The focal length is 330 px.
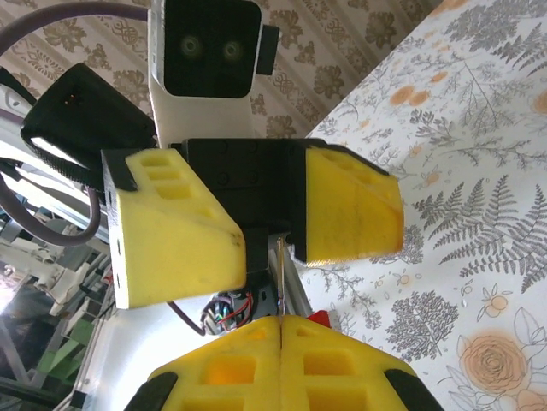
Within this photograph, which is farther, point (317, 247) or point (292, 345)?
point (317, 247)

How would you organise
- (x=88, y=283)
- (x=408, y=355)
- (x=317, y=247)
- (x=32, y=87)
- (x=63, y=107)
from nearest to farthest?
(x=317, y=247) → (x=63, y=107) → (x=408, y=355) → (x=32, y=87) → (x=88, y=283)

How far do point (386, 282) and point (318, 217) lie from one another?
20.8cm

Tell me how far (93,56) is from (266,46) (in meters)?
0.577

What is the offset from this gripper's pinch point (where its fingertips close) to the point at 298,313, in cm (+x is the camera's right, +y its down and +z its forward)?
(2.5, 8.9, 29.0)

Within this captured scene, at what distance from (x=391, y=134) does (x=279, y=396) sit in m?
0.455

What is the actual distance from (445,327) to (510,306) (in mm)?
48

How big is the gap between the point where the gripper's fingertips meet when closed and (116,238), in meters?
0.054

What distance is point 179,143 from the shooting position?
0.158 meters

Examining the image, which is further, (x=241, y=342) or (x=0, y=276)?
(x=0, y=276)

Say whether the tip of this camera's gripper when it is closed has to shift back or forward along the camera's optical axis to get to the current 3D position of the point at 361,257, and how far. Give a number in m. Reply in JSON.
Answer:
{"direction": "forward", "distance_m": 0.038}

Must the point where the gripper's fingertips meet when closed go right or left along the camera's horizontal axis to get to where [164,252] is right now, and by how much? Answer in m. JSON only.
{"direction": "left", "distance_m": 0.030}

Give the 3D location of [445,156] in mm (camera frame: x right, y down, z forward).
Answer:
(188, -54, 368)

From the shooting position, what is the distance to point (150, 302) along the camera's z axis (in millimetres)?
88

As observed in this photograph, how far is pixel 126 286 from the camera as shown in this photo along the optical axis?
0.291ft

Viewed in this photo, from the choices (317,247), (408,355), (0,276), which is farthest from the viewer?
(0,276)

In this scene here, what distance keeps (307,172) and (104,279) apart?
112.0 cm

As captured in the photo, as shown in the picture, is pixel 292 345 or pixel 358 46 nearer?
pixel 292 345

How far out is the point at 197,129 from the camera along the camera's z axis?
0.160 meters

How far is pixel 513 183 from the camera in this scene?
29.3 cm

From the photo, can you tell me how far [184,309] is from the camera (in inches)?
23.37

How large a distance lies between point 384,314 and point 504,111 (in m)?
0.246

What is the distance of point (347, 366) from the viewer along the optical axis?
0.231ft

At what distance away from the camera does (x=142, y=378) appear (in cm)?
55.9

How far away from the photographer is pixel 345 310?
341 mm

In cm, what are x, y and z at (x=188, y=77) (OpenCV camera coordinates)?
(-3.9, -5.7, 14.8)

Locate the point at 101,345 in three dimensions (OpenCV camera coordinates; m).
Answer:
(-0.419, 0.336, 0.793)
